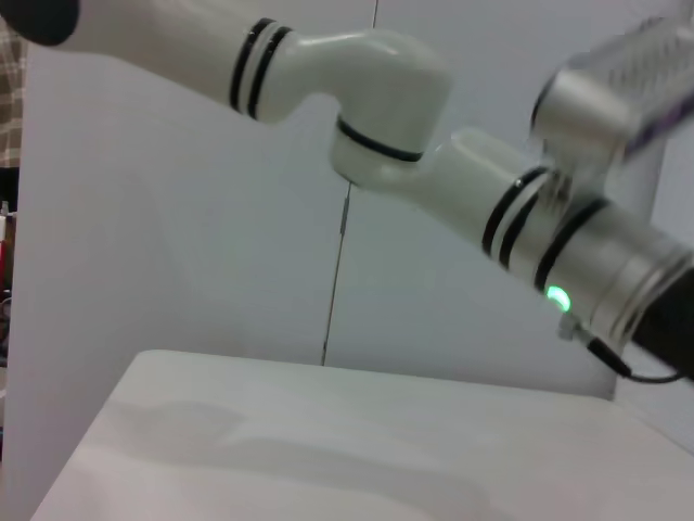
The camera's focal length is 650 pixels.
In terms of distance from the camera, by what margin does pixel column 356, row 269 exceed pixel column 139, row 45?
41.9 centimeters
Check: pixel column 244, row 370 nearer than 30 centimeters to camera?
no
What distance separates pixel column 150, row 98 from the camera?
74.9 centimeters
